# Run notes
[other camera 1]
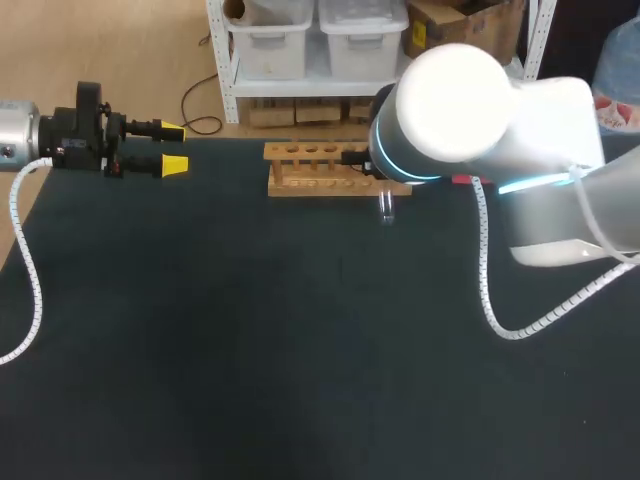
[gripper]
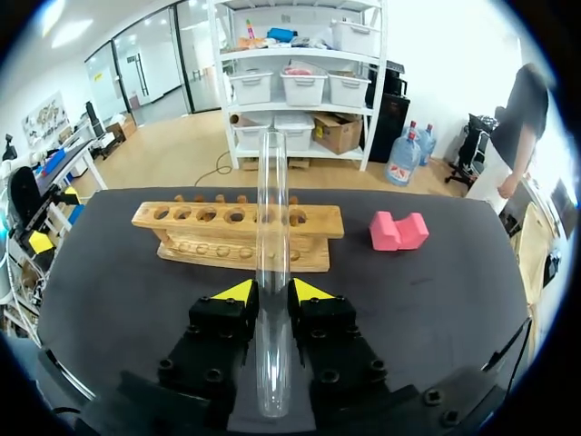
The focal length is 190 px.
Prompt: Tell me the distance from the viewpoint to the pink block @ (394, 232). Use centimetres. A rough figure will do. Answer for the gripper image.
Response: 22 cm.

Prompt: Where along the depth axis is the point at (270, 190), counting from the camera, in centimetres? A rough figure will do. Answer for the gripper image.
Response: 11 cm.

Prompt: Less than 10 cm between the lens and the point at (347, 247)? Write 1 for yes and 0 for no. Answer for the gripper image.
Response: 0

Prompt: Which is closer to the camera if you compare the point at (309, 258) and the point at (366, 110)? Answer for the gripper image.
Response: The point at (309, 258).

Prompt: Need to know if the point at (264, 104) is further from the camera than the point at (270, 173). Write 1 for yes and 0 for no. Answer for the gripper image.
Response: 1

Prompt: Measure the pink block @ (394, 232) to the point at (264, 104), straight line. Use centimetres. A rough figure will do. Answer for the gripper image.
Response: 127 cm.

